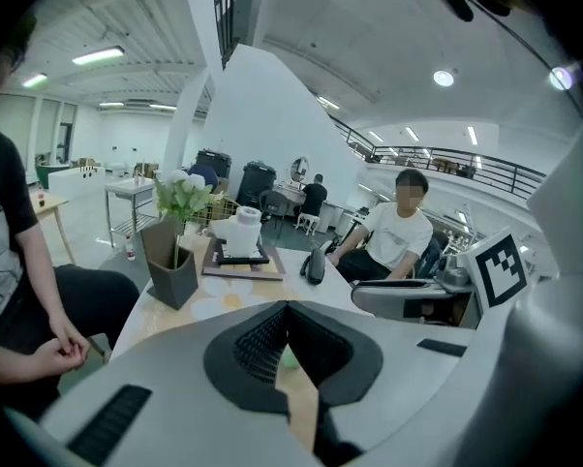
Camera distance of the surface at <308, 100>? A rough figure will do. Tell me briefly.
The scene depth at the surface at <308, 100> is 2.5 metres.
Find which of the surface at <331, 126> and the surface at <243, 110> lies farther from the camera. Answer in a sentence.
Depth comparison of the surface at <331, 126> and the surface at <243, 110>: the farther is the surface at <331, 126>.
For my depth test, please say which of the surface at <348, 251> and the surface at <389, 138> is the farther object. Answer in a sentence.
As for the surface at <348, 251> and the surface at <389, 138>, the farther away is the surface at <389, 138>.
